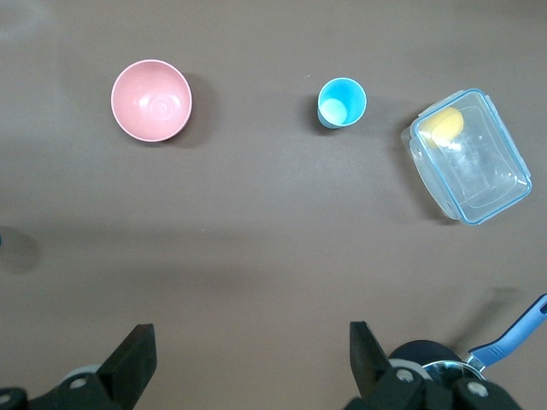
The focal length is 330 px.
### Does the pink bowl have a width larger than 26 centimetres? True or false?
False.

